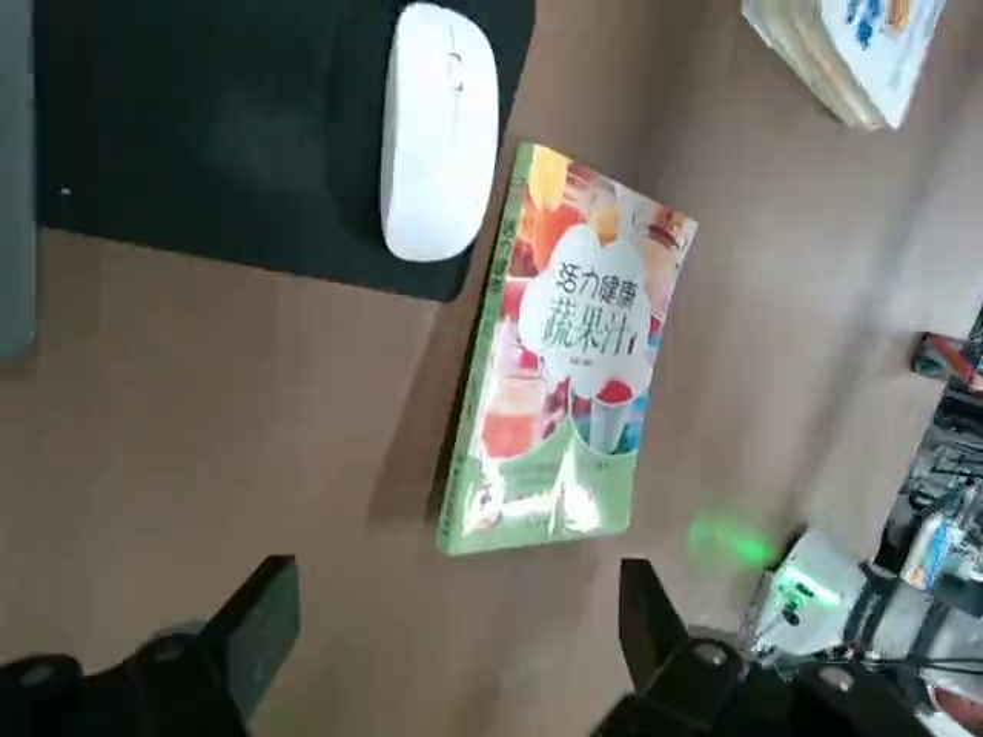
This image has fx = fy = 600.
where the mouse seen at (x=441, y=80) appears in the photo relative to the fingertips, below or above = above
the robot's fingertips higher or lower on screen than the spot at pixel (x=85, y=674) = higher
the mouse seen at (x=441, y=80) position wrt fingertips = left: 2 centimetres, then up: 17 centimetres, then forward: 13 centimetres
